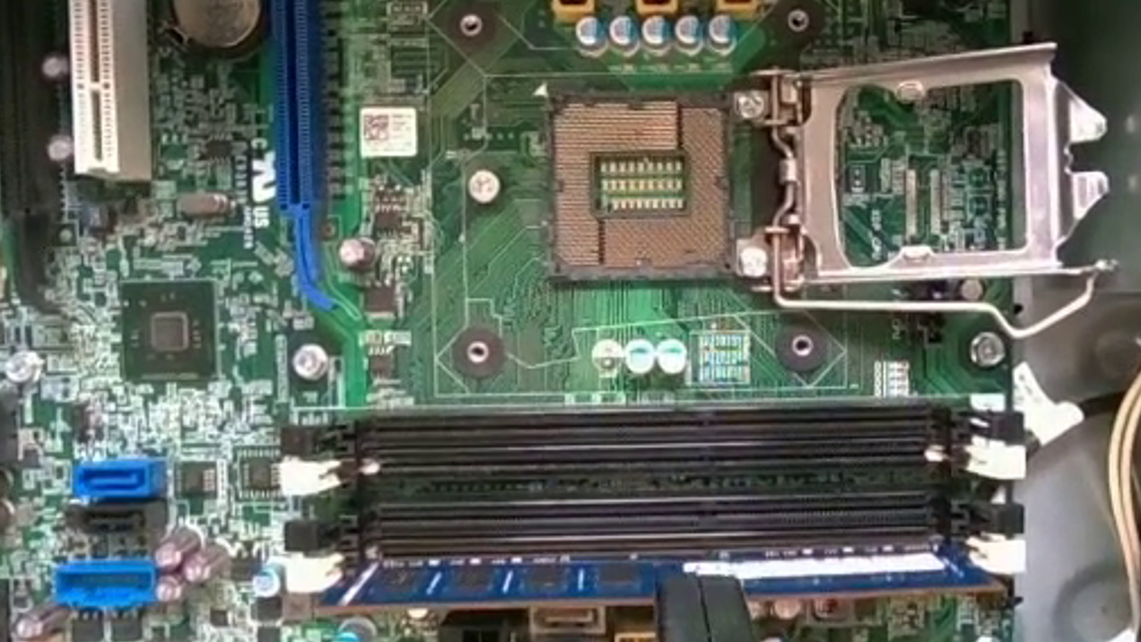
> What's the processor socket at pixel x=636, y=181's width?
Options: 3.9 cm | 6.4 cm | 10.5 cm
3.9 cm
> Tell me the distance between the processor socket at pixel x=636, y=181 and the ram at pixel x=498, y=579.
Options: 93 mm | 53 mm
93 mm
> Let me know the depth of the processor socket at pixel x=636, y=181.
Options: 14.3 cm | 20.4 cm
20.4 cm
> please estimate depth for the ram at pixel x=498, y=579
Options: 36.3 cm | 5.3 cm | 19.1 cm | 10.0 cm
19.1 cm
